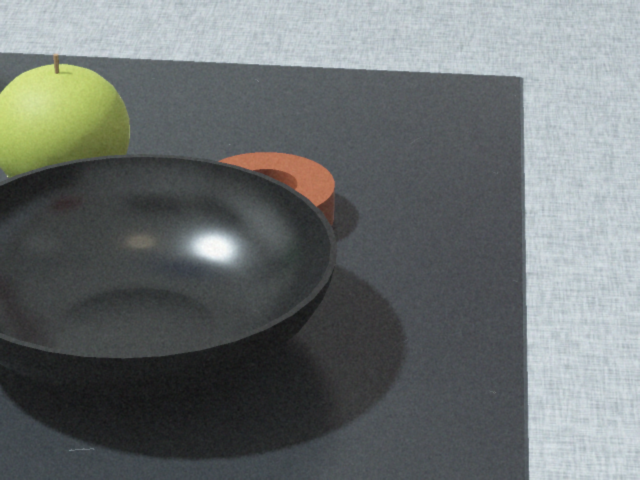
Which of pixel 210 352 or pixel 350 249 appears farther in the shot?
pixel 350 249

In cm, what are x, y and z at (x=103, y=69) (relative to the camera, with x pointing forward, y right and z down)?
(116.6, -12.7, -10.0)

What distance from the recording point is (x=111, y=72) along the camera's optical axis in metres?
1.16

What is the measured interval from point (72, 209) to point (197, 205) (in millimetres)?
60

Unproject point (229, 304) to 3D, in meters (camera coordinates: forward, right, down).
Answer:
(0.928, -0.042, 0.030)

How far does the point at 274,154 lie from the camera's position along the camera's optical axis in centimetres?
103.2

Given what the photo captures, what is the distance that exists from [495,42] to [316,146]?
2215 millimetres

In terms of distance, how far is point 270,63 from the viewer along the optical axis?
317.8 cm

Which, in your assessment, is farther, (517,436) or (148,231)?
(148,231)

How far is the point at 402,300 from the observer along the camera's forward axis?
943mm

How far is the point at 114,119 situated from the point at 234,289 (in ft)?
0.41

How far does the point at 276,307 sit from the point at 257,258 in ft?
0.13

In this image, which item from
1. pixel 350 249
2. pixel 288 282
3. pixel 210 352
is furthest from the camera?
pixel 350 249

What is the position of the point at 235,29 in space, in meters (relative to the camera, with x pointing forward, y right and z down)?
(3.294, -0.140, -0.349)

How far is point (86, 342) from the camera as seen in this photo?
90.0 centimetres

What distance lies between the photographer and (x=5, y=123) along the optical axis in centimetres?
99.5

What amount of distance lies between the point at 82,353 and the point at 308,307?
0.10 meters

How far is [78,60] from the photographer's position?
1176 millimetres

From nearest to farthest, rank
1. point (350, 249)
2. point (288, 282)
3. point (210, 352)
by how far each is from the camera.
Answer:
point (210, 352) → point (288, 282) → point (350, 249)

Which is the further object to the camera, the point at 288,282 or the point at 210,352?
the point at 288,282

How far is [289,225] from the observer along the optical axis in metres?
0.94

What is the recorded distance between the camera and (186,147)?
107.9cm

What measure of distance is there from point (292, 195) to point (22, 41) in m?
2.37
